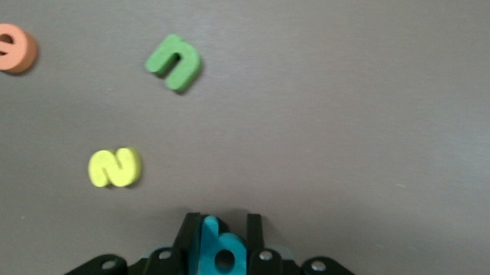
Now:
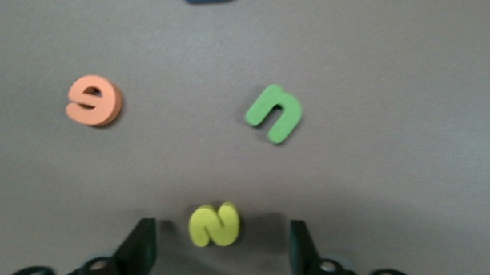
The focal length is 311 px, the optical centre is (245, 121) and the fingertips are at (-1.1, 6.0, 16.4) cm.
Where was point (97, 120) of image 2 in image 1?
[7, 66]
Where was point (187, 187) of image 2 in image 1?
[92, 132]
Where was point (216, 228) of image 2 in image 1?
[114, 169]
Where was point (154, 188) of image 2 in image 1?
[62, 132]
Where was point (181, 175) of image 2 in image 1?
[87, 120]
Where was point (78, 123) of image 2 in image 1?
out of view
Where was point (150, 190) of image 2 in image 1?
[58, 134]
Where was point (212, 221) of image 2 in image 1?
[110, 162]
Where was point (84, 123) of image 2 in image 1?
out of view
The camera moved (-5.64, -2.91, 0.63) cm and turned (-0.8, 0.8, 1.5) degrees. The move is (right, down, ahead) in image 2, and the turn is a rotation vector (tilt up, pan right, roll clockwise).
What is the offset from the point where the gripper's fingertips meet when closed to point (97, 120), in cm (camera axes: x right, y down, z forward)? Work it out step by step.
In image 1: (7, 66)
Lens distortion: small
With the camera's turn undone = (7, 66) rotated by (0.8, -0.8, -1.5) degrees = (-2, 67)
Disparity in x = -2 − 97 = -99 px
Pixels from centre = -2 − 245 = -247 px
Depth = (focal length × move right − pixels from centre × move ahead) ÷ disparity = (311 × (-5.64) − (-247) × 0.63) ÷ (-99) = (-1754.04 − (-155.61)) ÷ (-99) = -1598.43 ÷ (-99) = 16.1 cm
Right of the camera = (x − centre x) × depth ÷ focal length = (97 − 245) × 16.1 ÷ 311 = -7.7 cm
Down from the camera = (y − centre y) × depth ÷ focal length = (120 − 121) × 16.1 ÷ 311 = -0.1 cm
From the fingertips = (right, down, depth) − fingertips = (-7.7, -0.1, 16.1) − (-1.1, 6.0, 16.4) = (-6.6, -6.1, -0.3) cm
Between the fingers? no
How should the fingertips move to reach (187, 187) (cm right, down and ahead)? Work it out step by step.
In image 1: (92, 132)
Lens distortion: small
With the camera's turn undone = (92, 132) rotated by (0.8, -0.8, -1.5) degrees = (87, 132)
Disparity in x = 87 − 187 = -100 px
Pixels from centre = 87 − 245 = -158 px
Depth = (focal length × move right − pixels from centre × move ahead) ÷ disparity = (311 × (-5.64) − (-158) × 0.63) ÷ (-100) = (-1754.04 − (-99.54)) ÷ (-100) = -1654.5 ÷ (-100) = 16.5 cm
Right of the camera = (x − centre x) × depth ÷ focal length = (187 − 245) × 16.5 ÷ 311 = -3.1 cm
Down from the camera = (y − centre y) × depth ÷ focal length = (187 − 121) × 16.5 ÷ 311 = 3.5 cm
From the fingertips = (right, down, depth) − fingertips = (-3.1, 3.5, 16.5) − (-1.1, 6.0, 16.4) = (-2.0, -2.5, 0.1) cm
Between the fingers? no
